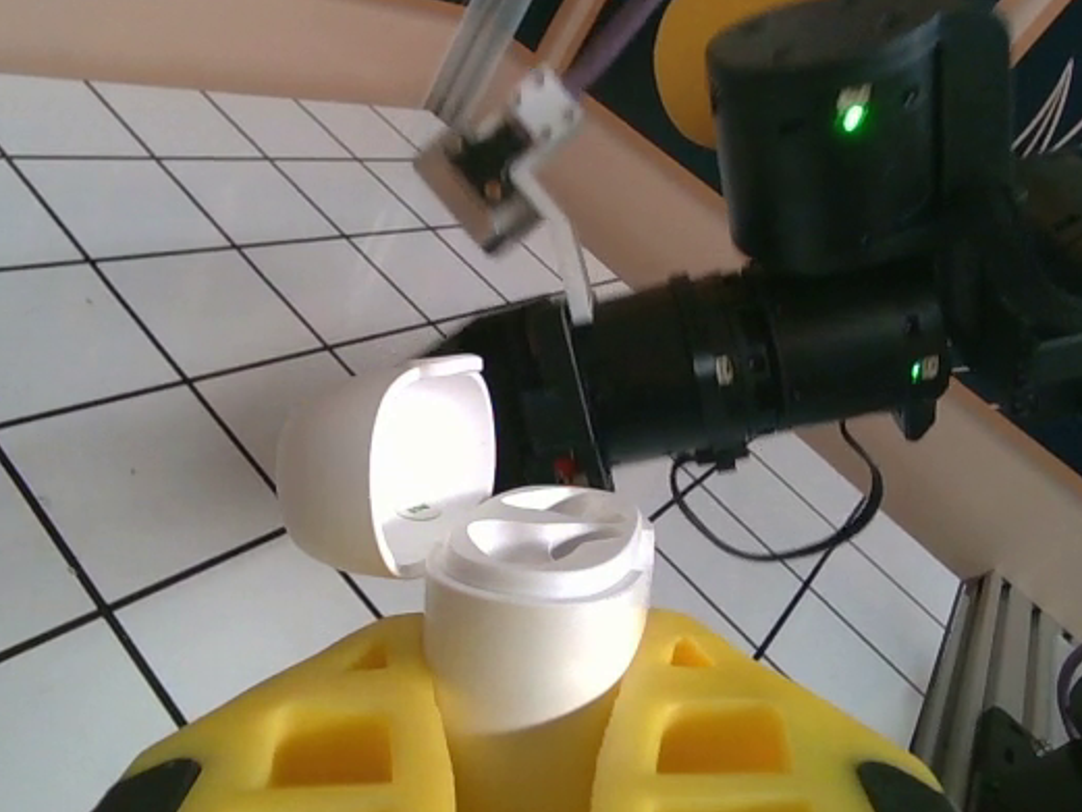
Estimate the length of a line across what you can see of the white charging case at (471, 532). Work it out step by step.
Physical span: about 3.8 cm
Endpoints: (362, 374), (592, 707)
Span in the image = sqrt((592 - 362)^2 + (707 - 374)^2) = 405 px
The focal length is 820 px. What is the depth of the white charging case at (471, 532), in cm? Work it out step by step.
Depth = focal length * physical span / span in the image = 820 * 3.8 / 405 = 7.7 cm
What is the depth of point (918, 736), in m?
0.50
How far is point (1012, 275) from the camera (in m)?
0.22
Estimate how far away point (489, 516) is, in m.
0.08
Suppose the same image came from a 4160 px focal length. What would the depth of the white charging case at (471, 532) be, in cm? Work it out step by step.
Depth = focal length * physical span / span in the image = 4160 * 3.8 / 405 = 39.0 cm
